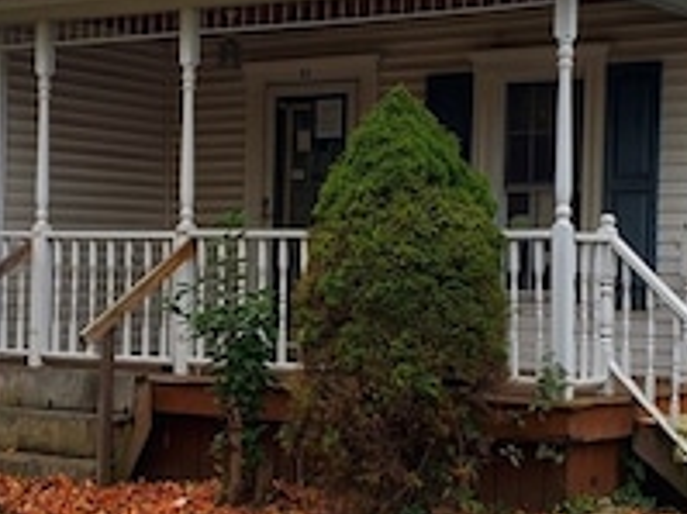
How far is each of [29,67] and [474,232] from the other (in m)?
5.34

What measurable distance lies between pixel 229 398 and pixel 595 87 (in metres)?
3.80

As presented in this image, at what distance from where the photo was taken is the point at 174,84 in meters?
13.4

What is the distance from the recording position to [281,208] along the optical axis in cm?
1291

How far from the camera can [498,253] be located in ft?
26.9

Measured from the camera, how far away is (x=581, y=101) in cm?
1122

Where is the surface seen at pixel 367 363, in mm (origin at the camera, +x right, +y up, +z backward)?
(121, -538, -7883)

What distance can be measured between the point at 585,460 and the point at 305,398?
1748 mm

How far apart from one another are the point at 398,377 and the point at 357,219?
2.85ft

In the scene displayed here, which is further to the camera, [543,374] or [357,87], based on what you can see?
[357,87]

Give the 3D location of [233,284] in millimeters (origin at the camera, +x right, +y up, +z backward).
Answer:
(-679, -166, -9541)

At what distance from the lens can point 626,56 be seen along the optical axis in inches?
432

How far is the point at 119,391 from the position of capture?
10096mm

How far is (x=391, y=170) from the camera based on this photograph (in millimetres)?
8077

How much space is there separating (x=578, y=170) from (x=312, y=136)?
2538 mm

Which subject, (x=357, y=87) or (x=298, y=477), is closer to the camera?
(x=298, y=477)

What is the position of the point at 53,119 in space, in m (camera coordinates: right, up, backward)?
(-2.34, 1.11, -12.44)

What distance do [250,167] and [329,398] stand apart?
5226 millimetres

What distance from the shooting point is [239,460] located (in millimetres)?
9080

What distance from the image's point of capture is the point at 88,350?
431 inches
